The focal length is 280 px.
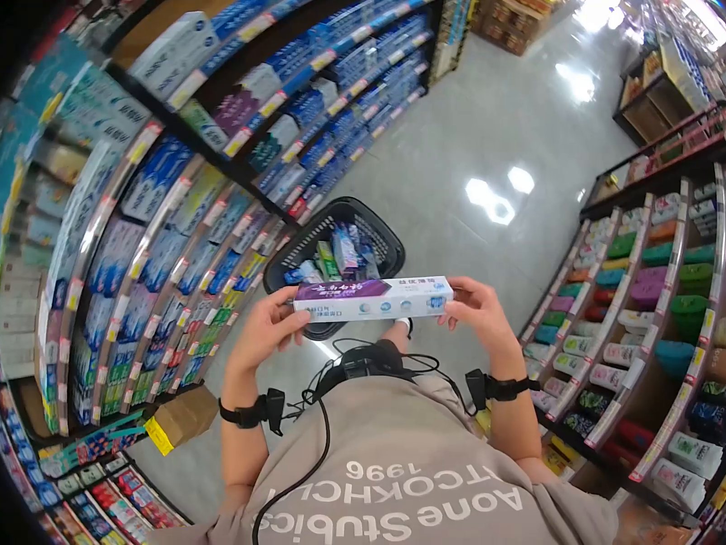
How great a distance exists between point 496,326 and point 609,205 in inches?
59.73

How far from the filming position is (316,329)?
1.014 m

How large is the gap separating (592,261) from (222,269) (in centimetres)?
178.3

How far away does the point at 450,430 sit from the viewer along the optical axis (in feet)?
1.186

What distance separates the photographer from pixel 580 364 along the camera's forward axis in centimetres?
76.4

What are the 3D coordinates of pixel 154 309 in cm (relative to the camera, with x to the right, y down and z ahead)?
(-75.2, 12.4, 79.2)

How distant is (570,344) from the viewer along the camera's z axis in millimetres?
910

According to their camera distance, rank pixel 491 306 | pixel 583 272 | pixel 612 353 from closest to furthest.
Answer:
pixel 491 306 < pixel 612 353 < pixel 583 272

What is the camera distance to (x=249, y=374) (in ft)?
1.220

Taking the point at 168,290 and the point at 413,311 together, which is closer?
the point at 413,311

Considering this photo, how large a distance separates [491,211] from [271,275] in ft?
11.103

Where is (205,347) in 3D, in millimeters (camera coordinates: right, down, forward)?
(-855, 393, 1290)

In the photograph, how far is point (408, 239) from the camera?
150.8 centimetres

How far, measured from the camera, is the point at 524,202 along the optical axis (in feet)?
4.856

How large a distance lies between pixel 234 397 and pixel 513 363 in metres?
0.424

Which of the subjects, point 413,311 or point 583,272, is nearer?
point 413,311

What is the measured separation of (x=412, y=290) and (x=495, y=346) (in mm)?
150

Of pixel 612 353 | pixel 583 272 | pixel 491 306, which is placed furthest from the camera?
pixel 583 272

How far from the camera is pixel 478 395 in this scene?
40.3 cm

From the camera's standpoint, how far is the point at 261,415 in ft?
1.236

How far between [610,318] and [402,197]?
3.948 ft

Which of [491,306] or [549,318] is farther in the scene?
[549,318]

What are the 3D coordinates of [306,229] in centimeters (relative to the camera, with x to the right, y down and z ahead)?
(-23.2, -17.4, 112.1)
